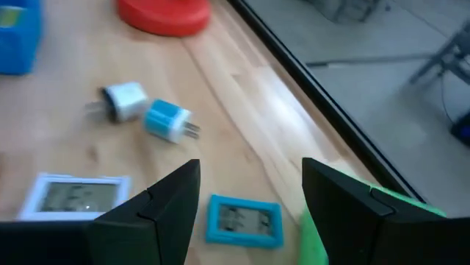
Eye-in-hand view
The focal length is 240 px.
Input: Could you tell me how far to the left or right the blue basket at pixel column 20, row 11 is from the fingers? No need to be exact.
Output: 227 mm left.
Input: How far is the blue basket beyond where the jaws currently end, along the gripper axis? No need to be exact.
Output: ~171 mm.
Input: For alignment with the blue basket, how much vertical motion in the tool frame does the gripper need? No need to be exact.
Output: 84 mm up.
